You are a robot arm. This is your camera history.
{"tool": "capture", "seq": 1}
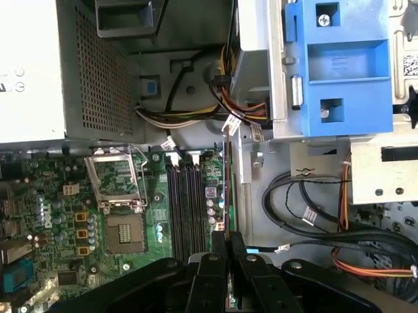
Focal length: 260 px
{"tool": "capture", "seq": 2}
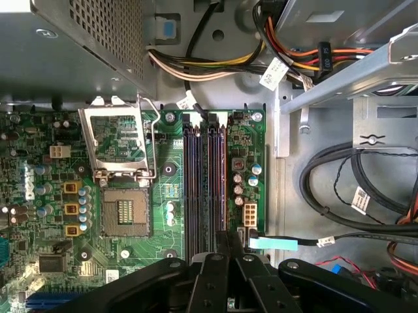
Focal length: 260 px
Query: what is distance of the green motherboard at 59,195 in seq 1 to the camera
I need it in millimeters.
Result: 271mm.
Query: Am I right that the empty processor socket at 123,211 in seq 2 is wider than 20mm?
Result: Yes.
